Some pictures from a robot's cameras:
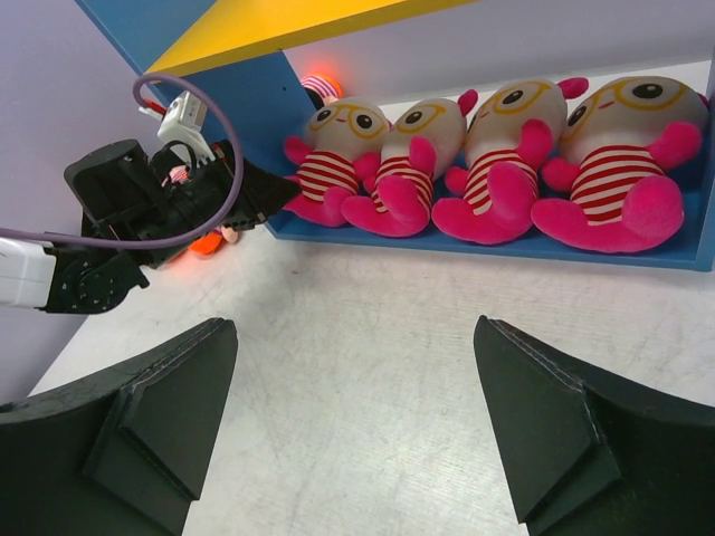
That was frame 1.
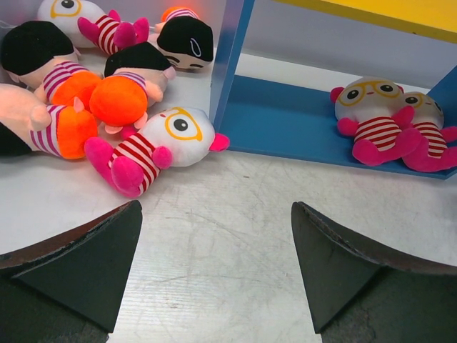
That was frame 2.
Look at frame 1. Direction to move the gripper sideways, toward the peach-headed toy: right.
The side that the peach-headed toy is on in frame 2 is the left.
